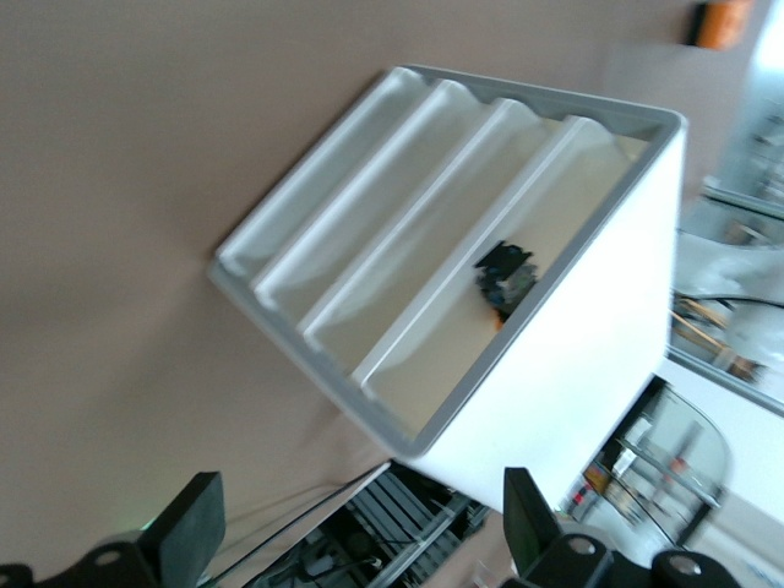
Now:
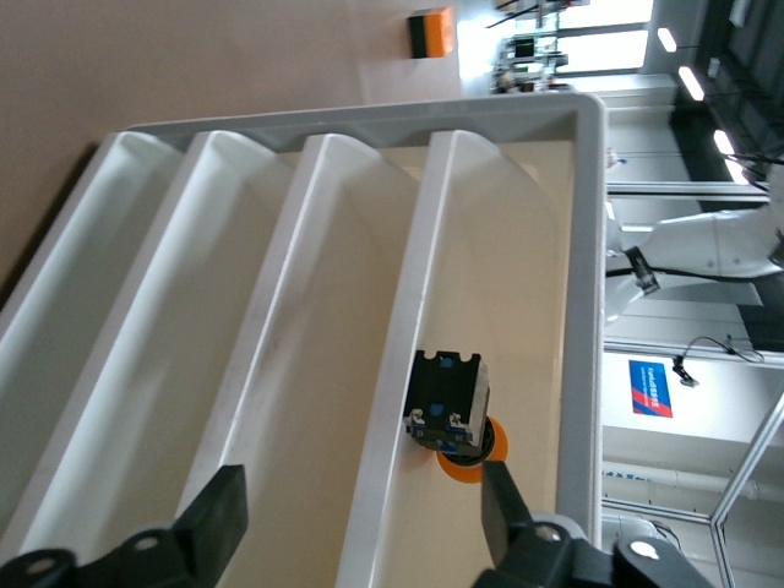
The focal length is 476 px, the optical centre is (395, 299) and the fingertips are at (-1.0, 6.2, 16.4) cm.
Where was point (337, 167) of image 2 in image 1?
[512, 121]
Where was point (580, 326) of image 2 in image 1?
[576, 245]
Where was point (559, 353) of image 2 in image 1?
[557, 255]
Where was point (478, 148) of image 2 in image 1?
[598, 133]
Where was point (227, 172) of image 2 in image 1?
[448, 107]
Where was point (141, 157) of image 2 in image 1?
[406, 85]
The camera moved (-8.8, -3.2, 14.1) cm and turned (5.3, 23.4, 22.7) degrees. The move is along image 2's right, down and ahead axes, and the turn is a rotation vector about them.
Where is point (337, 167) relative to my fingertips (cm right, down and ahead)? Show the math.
In image 1: (512, 121)
Lens distortion: small
Corrected for the turn = (512, 121) rotated by (-5.3, -23.4, -22.7) degrees = (251, 175)
Parallax in x = 251 - 337 = -86 px
Pixels from centre = 251 - 395 = -144 px
Depth = (focal length * move right - pixels from centre * move ahead) / parallax = (476 * (-8.8) - (-144) * 14.1) / (-86) = (-4188.8 - (-2030.4)) / (-86) = -2158.4 / (-86) = 25.1 cm
Right of the camera = (x - centre x) * depth / focal length = (337 - 395) * 25.1 / 476 = -3.1 cm
Down from the camera = (y - centre y) * depth / focal length = (167 - 299) * 25.1 / 476 = -7.0 cm
Offset = (right, down, depth) - fingertips = (-3.1, -7.0, 25.1) - (-1.0, 6.2, 16.4) = (-2.1, -13.2, 8.7) cm
Between the fingers? no
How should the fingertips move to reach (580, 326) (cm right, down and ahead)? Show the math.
In image 1: (576, 245)
Lens distortion: small
Corrected for the turn = (576, 245) rotated by (-5.3, -23.4, -22.7) degrees = (354, 266)
Parallax in x = 354 - 580 = -226 px
Pixels from centre = 354 - 395 = -41 px
Depth = (focal length * move right - pixels from centre * move ahead) / parallax = (476 * (-8.8) - (-41) * 14.1) / (-226) = (-4188.8 - (-578.1)) / (-226) = -3610.7 / (-226) = 16.0 cm
Right of the camera = (x - centre x) * depth / focal length = (580 - 395) * 16.0 / 476 = 6.2 cm
Down from the camera = (y - centre y) * depth / focal length = (326 - 299) * 16.0 / 476 = 0.9 cm
Offset = (right, down, depth) - fingertips = (6.2, 0.9, 16.0) - (-1.0, 6.2, 16.4) = (7.2, -5.3, -0.4) cm
Between the fingers? no
